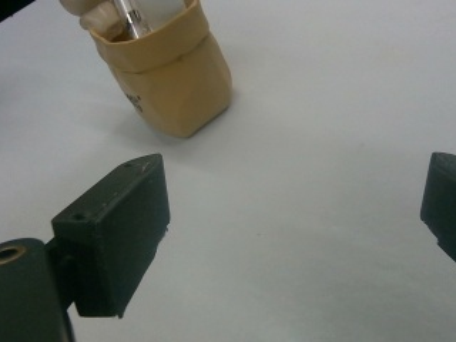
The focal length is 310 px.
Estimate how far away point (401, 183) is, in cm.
16.9
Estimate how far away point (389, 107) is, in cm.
20.5
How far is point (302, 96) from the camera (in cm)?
22.8
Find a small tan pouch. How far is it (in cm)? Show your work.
Pixel: (170, 69)
Endpoints: (124, 90), (220, 48)
Size in the image = sqrt((220 - 124)^2 + (90 - 48)^2) = 105 px
Real size: about 6.7 cm
Distance from the camera = focal length * real size / size in the image = 310 * 6.7 / 105 = 19.8 cm
